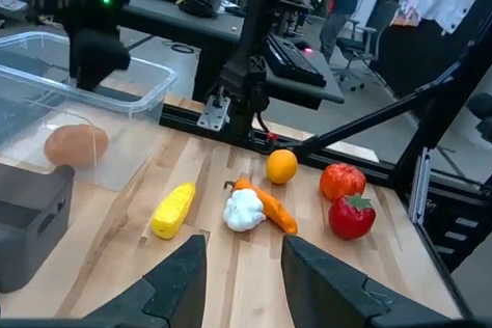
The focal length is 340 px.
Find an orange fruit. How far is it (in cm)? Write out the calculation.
Position in the image: (281, 160)
Endpoints: (281, 149), (281, 183)
Size in pixels = 183 - 149 = 34 px
Real size ≈ 6.0 cm
Depth = focal length · real size / size in pixels = 340 · 6.0 / 34 = 60.0 cm
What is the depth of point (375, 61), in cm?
521.3
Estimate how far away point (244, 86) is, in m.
0.626
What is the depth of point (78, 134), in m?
0.453
